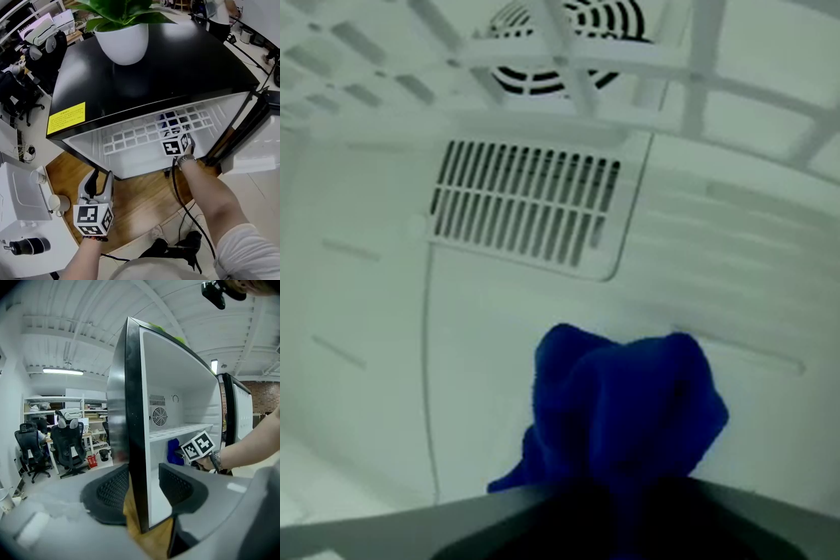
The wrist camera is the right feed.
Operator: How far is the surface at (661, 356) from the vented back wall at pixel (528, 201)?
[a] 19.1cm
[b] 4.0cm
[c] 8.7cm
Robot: c
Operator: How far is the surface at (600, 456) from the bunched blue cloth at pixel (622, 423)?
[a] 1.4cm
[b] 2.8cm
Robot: a
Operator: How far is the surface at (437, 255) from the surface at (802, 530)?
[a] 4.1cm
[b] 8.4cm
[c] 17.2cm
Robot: c
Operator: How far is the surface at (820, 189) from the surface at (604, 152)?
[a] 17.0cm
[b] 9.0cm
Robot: b
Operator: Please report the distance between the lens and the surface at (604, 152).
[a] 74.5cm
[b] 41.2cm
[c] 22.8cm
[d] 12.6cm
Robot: d
